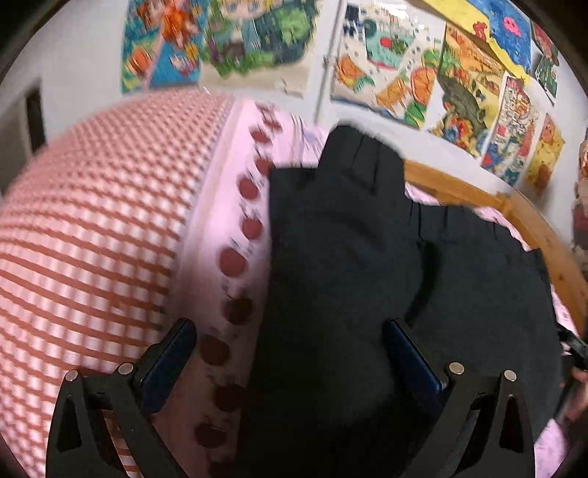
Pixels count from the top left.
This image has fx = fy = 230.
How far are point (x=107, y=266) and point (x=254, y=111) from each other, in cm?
17.8cm
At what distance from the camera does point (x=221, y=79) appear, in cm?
38.7cm
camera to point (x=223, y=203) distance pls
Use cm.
12.5cm
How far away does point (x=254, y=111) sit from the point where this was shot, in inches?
7.0in
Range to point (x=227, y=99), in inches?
6.8in
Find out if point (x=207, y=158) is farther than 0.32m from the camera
no
